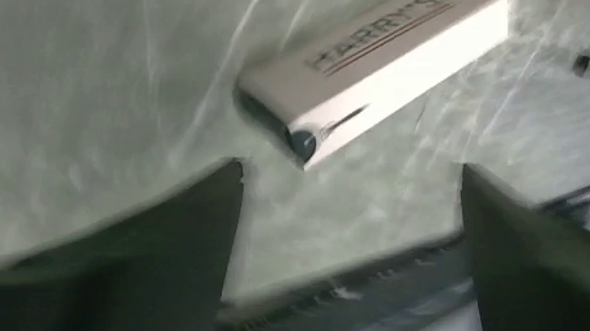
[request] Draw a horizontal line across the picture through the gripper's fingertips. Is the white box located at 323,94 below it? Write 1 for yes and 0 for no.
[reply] 0
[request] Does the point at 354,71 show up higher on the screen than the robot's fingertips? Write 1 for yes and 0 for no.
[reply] 1
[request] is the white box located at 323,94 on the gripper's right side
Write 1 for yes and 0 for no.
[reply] 0
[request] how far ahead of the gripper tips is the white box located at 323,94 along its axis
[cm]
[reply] ~9.1 cm
